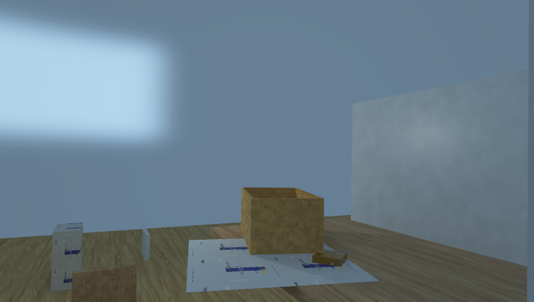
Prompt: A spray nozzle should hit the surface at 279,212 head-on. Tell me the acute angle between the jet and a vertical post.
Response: 90 degrees

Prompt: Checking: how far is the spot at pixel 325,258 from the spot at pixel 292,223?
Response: 14.1 cm

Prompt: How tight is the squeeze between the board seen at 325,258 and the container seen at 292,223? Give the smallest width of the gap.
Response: 2.5 cm

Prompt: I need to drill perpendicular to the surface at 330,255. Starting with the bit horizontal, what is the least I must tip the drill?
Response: 88 degrees

